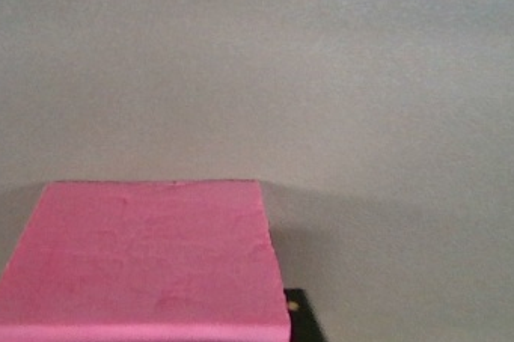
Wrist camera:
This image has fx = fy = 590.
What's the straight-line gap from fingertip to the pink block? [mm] 57
